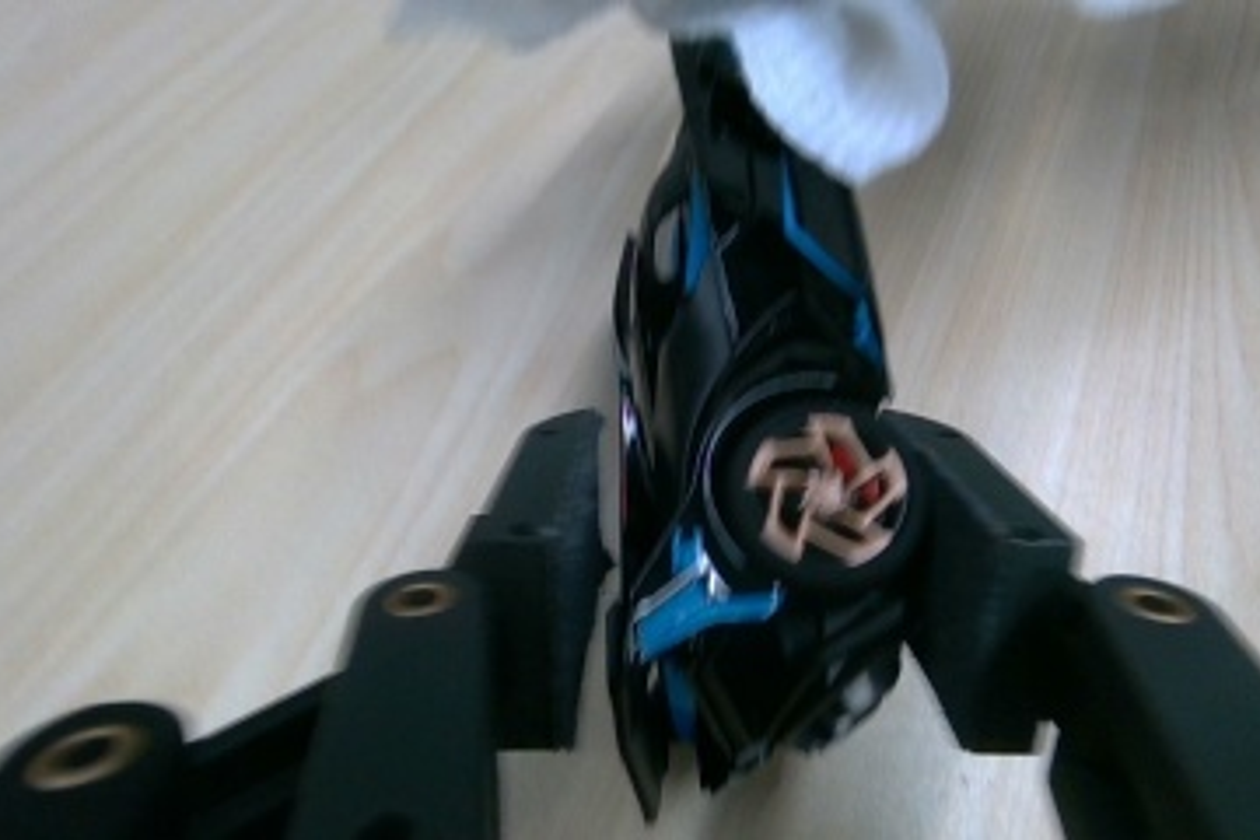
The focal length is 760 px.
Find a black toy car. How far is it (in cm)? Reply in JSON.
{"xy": [771, 505], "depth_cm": 7.8}
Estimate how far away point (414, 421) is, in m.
0.16
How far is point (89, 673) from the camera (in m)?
0.14
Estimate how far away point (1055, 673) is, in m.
0.07
